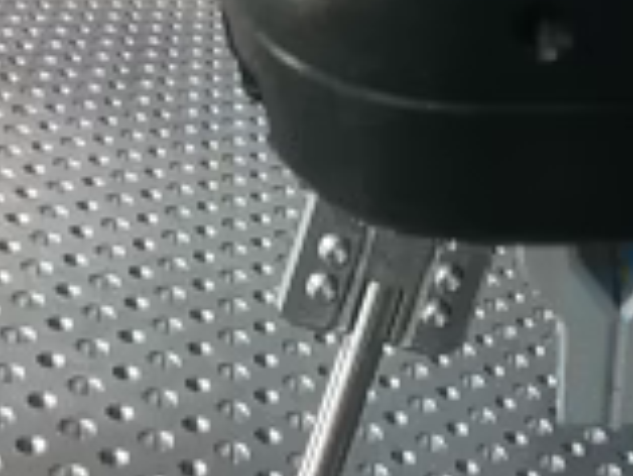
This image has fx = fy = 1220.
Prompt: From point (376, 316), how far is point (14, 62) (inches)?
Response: 15 inches

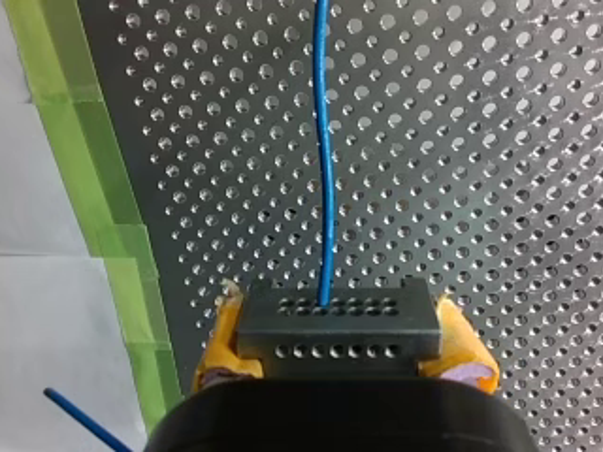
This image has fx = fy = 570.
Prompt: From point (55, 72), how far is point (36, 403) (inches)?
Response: 13 inches

